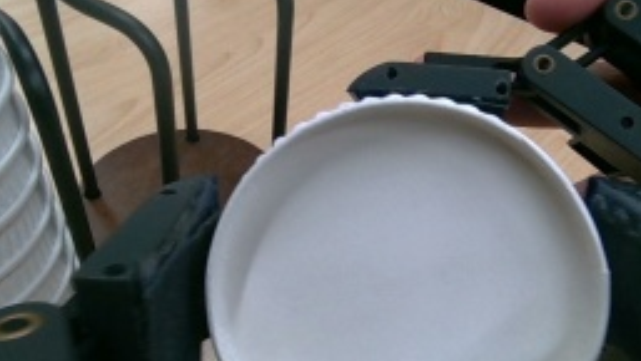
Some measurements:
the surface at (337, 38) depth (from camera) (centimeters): 44.2
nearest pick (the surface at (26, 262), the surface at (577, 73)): surface at (577, 73)
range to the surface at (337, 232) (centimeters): 8.9
